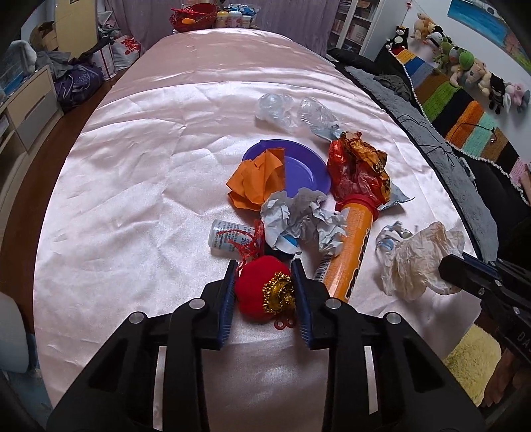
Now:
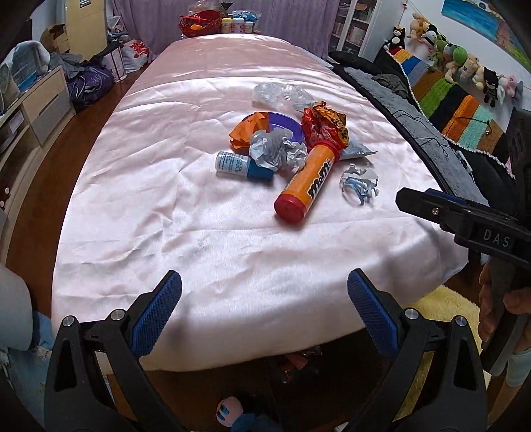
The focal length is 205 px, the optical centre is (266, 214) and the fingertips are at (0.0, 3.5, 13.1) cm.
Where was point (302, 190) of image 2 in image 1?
[340, 293]
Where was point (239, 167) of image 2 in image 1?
[245, 250]
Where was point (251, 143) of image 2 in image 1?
[263, 212]
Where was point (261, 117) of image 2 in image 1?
[277, 164]
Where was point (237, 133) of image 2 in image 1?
[238, 183]
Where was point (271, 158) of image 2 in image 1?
[290, 226]
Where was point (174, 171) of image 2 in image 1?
[150, 244]
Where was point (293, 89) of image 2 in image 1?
[312, 106]
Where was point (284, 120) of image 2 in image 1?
[302, 153]
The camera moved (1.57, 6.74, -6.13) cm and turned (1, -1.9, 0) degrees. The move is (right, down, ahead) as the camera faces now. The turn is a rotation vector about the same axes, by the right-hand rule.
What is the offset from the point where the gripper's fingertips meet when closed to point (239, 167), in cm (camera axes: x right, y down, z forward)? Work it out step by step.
Same point in image 1: (245, 250)
Lens distortion: small
Corrected for the turn = (245, 250) rotated by (-1, 1.9, 0) degrees = (252, 254)
Shift in y = 254 - 167 = 87 px
Pixels from centre = 254 - 214 = 40 px
Depth = (focal length * move down - pixels from centre * move ahead) / shift = (205 * 6.74 - 40 * (-6.13)) / 87 = (1381.7 - (-245.2)) / 87 = 1626.9 / 87 = 18.7 cm
Right of the camera = (x - centre x) * depth / focal length = (239 - 266) * 18.7 / 205 = -2.5 cm
Down from the camera = (y - centre y) * depth / focal length = (167 - 214) * 18.7 / 205 = -4.3 cm
Offset = (right, down, depth) - fingertips = (-2.5, -4.3, 18.7) - (0.0, 3.5, 13.1) = (-2.5, -7.8, 5.6) cm
Would closing now pinch that exact spot? no
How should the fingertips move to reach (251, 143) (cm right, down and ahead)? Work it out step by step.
Same point in image 1: (263, 212)
Lens distortion: small
Corrected for the turn = (263, 212) rotated by (-1, 1.9, 0) degrees = (270, 216)
Shift in y = 216 - 143 = 73 px
Pixels from centre = 216 - 214 = 2 px
Depth = (focal length * move down - pixels from centre * move ahead) / shift = (205 * 6.74 - 2 * (-6.13)) / 73 = (1381.7 - (-12.26)) / 73 = 1393.96 / 73 = 19.1 cm
Right of the camera: about -1.5 cm
Down from the camera: about -6.8 cm
Offset = (right, down, depth) - fingertips = (-1.5, -6.8, 19.1) - (0.0, 3.5, 13.1) = (-1.5, -10.3, 6.0) cm
Would closing now pinch that exact spot? no
